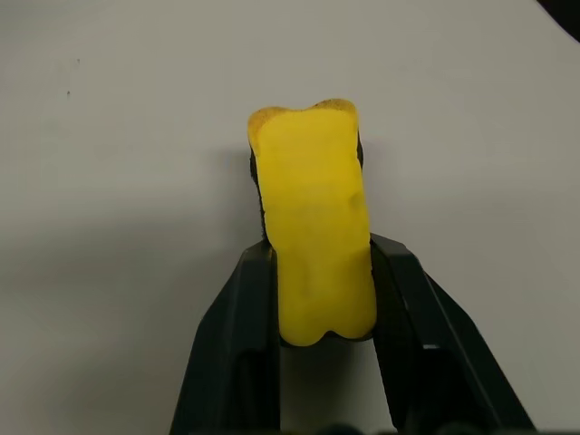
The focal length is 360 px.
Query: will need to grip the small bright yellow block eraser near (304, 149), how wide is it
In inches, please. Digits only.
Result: 1.1
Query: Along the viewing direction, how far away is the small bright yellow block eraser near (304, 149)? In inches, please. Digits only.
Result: 3.8
